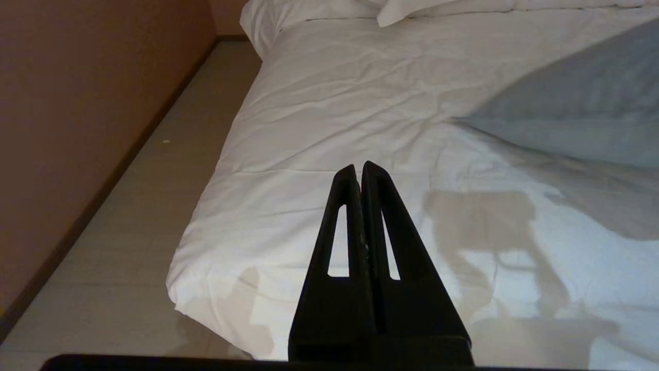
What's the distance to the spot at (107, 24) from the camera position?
About 134.9 centimeters from the camera.
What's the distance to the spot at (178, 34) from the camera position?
About 189.9 centimeters from the camera.
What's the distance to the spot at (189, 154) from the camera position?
About 155.8 centimeters from the camera.
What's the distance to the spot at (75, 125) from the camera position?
About 121.9 centimeters from the camera.
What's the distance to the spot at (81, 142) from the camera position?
About 124.9 centimeters from the camera.
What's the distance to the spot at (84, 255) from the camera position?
About 120.3 centimeters from the camera.
